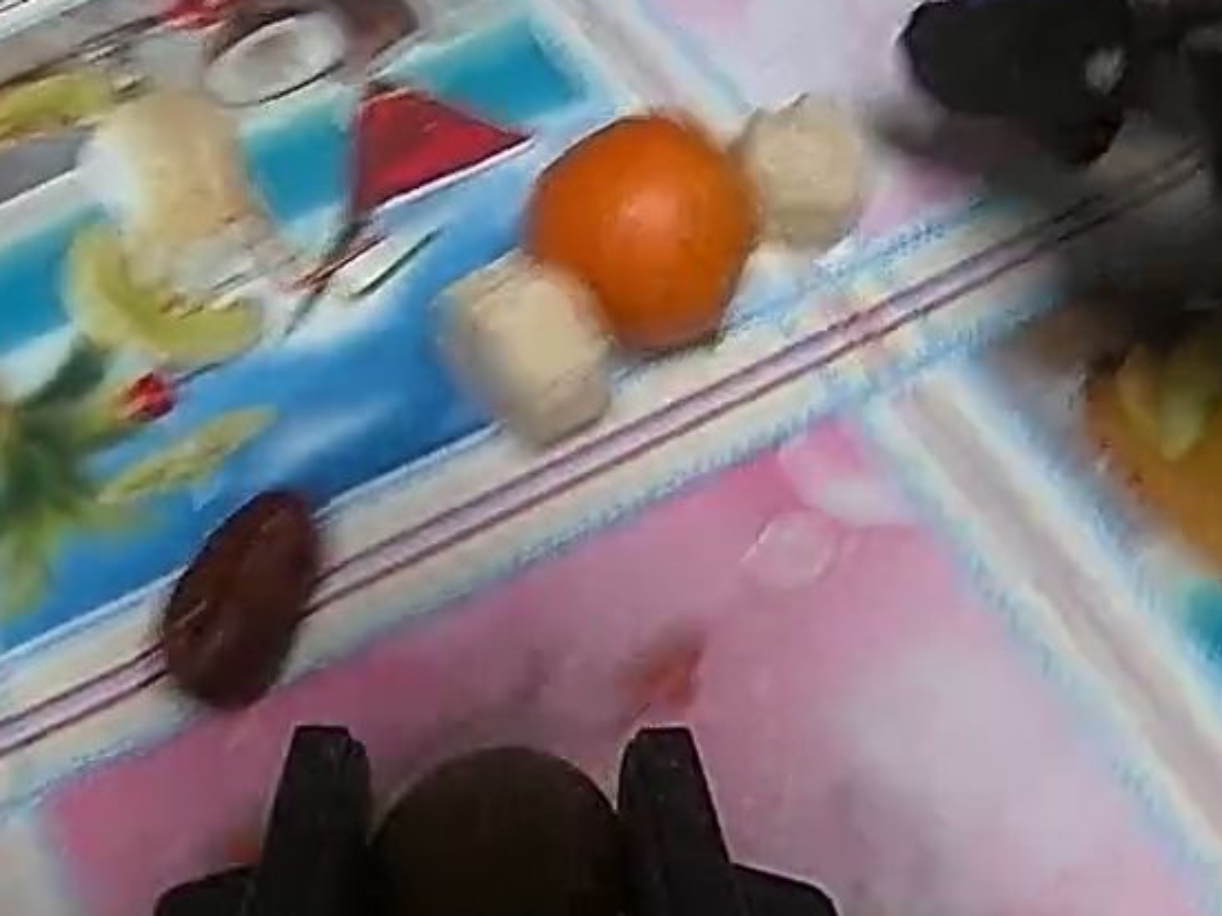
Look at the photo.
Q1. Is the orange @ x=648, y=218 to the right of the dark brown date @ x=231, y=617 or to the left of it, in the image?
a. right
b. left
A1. a

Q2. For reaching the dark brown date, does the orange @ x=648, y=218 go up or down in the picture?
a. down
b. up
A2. a

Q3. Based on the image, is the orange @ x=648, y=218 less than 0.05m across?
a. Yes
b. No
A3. a

